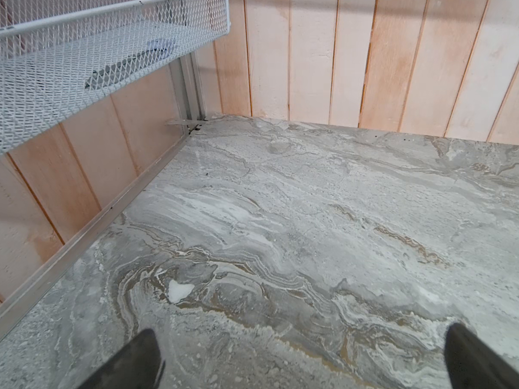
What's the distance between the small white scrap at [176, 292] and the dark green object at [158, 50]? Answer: Around 7.8 in.
